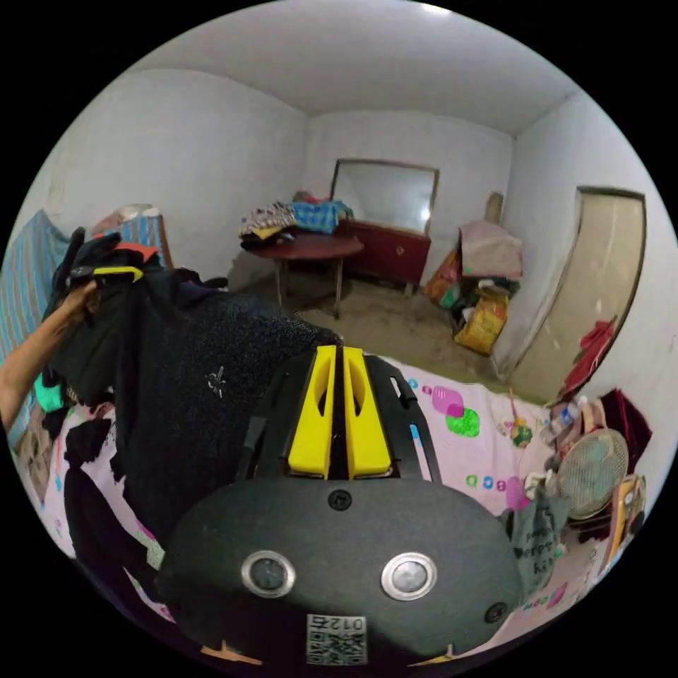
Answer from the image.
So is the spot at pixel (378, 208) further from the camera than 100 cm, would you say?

yes

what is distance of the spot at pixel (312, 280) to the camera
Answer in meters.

2.762 m

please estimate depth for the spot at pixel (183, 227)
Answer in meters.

1.490 m

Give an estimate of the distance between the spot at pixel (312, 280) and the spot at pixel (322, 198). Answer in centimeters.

139.1 cm

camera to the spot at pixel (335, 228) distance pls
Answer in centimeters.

245.1 cm

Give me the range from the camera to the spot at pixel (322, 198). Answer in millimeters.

2646 mm

